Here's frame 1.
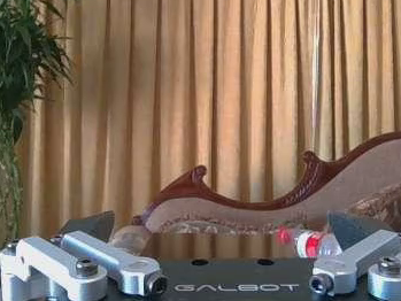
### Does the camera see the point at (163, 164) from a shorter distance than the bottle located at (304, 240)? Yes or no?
no

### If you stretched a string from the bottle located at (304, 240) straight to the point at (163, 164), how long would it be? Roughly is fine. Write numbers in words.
seven feet

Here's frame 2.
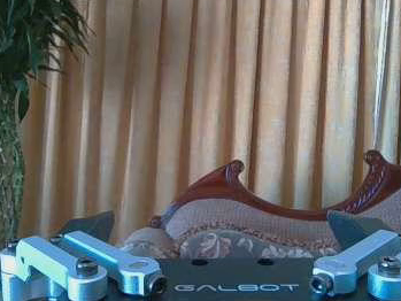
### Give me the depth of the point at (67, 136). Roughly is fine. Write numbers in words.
eight feet

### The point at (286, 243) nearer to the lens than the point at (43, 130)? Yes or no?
yes

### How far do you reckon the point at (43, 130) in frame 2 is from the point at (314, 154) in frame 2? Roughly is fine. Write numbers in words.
five feet

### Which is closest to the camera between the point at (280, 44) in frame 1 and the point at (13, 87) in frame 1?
the point at (13, 87) in frame 1

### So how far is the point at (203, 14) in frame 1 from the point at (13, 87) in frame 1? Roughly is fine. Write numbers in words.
four feet

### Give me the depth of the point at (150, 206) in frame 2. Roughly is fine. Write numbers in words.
eight feet

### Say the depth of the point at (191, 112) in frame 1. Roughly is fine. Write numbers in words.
nine feet

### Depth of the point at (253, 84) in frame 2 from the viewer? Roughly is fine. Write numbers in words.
eight feet

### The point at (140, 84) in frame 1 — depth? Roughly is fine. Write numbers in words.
nine feet

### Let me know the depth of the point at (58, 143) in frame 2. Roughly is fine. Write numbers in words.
eight feet

